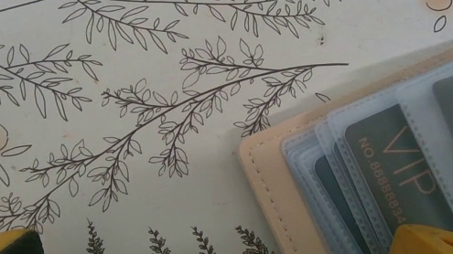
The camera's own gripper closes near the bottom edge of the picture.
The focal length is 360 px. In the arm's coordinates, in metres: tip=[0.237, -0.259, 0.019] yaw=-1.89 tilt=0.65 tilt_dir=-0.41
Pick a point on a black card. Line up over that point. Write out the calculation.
Black card: pixel (382, 143)
Where the gripper would land: (212, 238)
Error right in the image ≈ 0.047 m
Error up in the image ≈ 0.025 m
Image right, in the arm's axes = (cos(yaw), sin(yaw)) = (cos(-1.89), sin(-1.89)) = (-0.314, -0.949)
Image up, in the arm's axes = (-sin(yaw), cos(yaw)) = (0.949, -0.314)
Move = error right × image right + error up × image up = 0.047 × (-0.314, -0.949) + 0.025 × (0.949, -0.314) = (0.009, -0.052) m
New position = tip + move = (0.237, -0.259) + (0.009, -0.052) = (0.246, -0.311) m
Distance to move = √(0.009² + (-0.052)²) = 0.053 m
Already lined up (within 0.02 m)? 0.053 ≥ 0.02, so no
